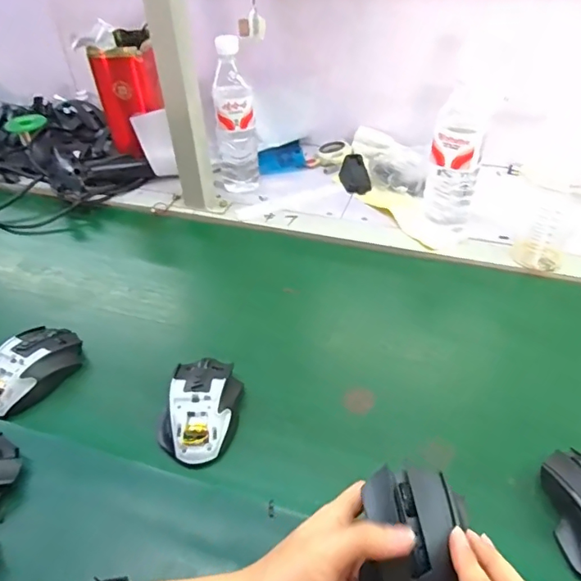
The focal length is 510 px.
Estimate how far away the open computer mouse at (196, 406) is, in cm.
50.3
